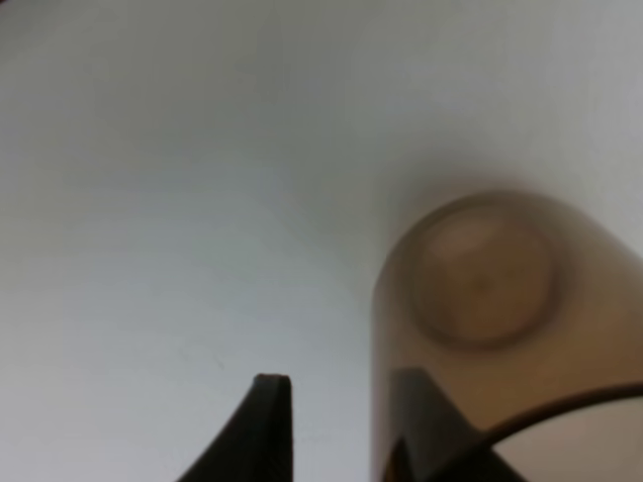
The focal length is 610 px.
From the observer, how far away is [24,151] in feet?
0.536

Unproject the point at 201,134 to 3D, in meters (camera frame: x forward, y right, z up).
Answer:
(0.160, -0.031, 0.028)

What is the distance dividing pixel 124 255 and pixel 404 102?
8.8 centimetres

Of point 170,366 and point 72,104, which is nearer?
point 72,104

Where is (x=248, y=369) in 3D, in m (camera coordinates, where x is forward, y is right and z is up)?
(0.187, -0.022, -0.039)

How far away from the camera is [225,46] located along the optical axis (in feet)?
0.498

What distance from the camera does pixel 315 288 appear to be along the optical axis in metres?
0.176

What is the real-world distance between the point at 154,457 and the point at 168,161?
0.325ft

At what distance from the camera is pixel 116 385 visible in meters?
0.190

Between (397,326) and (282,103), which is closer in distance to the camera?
(282,103)

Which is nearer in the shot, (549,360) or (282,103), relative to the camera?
(282,103)

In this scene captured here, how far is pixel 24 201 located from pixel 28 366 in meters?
0.053

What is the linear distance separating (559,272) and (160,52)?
121 mm

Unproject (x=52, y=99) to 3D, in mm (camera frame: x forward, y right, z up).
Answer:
(158, -69, 36)

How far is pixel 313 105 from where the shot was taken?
156mm

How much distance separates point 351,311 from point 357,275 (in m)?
0.012

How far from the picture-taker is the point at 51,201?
0.168 meters

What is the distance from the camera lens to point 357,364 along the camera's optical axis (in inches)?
7.28

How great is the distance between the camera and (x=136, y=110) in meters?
0.158

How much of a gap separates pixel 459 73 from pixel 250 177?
6.0cm

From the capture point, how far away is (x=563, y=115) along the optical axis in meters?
0.155
